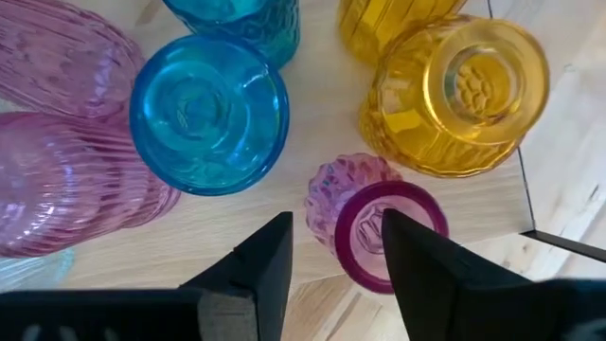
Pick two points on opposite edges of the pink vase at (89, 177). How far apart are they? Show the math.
Actual size ~ 5.5 cm
Opposite edges: (89, 120), (89, 238)
Apparent size = 238 - 120 = 118 px
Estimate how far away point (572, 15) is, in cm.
25.2
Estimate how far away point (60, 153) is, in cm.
12.0
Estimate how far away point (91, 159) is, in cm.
13.0
